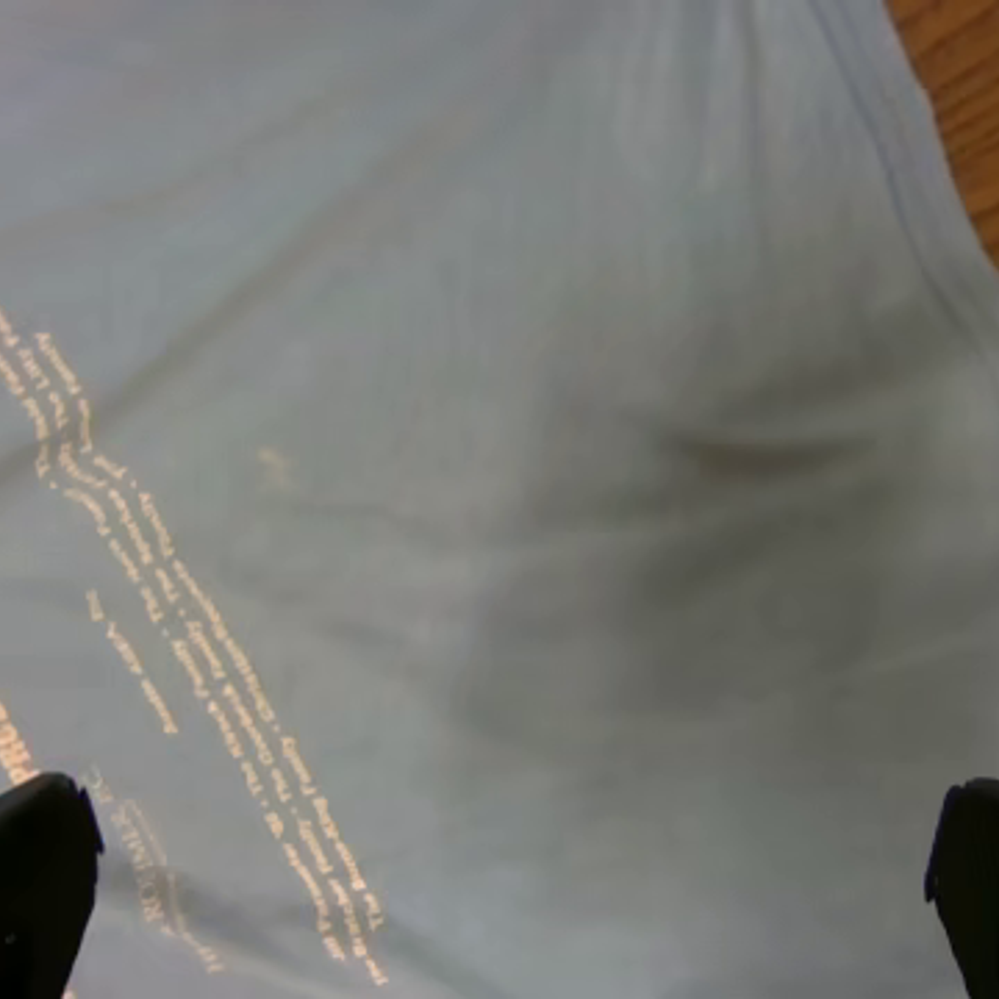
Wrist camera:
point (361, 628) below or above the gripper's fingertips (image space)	above
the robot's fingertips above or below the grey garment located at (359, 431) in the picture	below
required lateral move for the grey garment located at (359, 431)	left
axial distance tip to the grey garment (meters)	0.178
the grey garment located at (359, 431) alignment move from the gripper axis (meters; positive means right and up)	[-0.047, -0.022]
